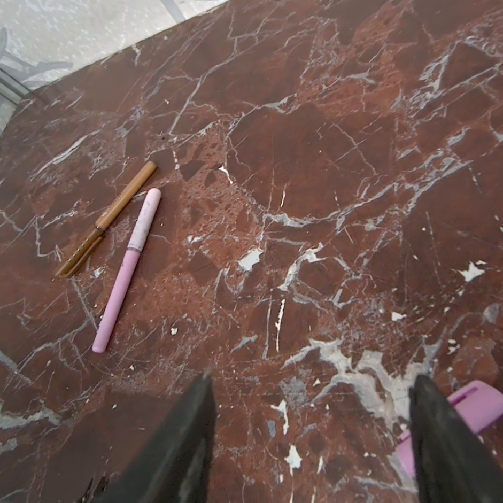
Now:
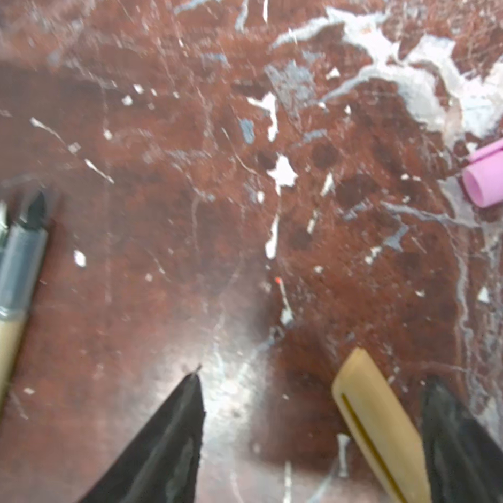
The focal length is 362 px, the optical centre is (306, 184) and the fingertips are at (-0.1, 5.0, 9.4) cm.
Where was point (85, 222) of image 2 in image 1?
out of view
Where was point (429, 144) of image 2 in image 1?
[377, 428]
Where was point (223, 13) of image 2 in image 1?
[255, 349]
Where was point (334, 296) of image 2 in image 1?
out of view
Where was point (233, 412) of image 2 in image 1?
out of view
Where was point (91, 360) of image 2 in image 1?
out of view
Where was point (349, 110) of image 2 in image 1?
[328, 407]
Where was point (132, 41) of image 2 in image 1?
[209, 373]
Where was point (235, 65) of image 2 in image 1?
[263, 382]
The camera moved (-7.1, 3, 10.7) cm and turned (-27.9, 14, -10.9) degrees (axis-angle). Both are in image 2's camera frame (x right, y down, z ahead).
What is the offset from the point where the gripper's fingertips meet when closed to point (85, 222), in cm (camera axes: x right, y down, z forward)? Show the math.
In image 1: out of view, so can't triangulate
Depth by eye: about 13.9 cm
Right of the camera = (x - centre x) * depth / focal length = (85 - 306) * 13.9 / 362 = -8.5 cm
Down from the camera = (y - centre y) * depth / focal length = (222 - 184) * 13.9 / 362 = 1.5 cm
From the fingertips = (right, down, depth) - fingertips = (-8.5, 1.5, 13.9) - (-0.1, 5.0, 9.4) = (-8.4, -3.5, 4.5) cm
Between the fingers? no
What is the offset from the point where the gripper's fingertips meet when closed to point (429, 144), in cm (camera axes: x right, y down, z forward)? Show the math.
In image 1: (377, 428)
Lens distortion: small
Corrected for the turn = (377, 428) rotated by (27.9, -14, 10.9) degrees = (258, 222)
Disparity in x = 258 - 429 = -171 px
Pixels from centre = 258 - 306 = -48 px
Depth = (focal length * move right - pixels from centre * move ahead) / disparity = (362 * (-7.1) - (-48) * 10.7) / (-171) = (-2570.2 - (-513.6)) / (-171) = -2056.6 / (-171) = 12.0 cm
Right of the camera = (x - centre x) * depth / focal length = (429 - 306) * 12.0 / 362 = 4.1 cm
Down from the camera = (y - centre y) * depth / focal length = (144 - 184) * 12.0 / 362 = -1.3 cm
From the fingertips = (right, down, depth) - fingertips = (4.1, -1.3, 12.0) - (-0.1, 5.0, 9.4) = (4.2, -6.3, 2.6) cm
Between the fingers? no
